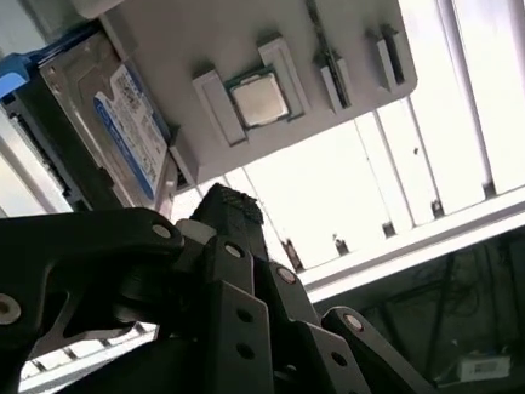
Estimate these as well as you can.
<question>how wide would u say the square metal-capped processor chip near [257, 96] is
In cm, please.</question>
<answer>3.3 centimeters</answer>
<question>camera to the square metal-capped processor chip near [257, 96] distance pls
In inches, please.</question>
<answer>12.8 inches</answer>
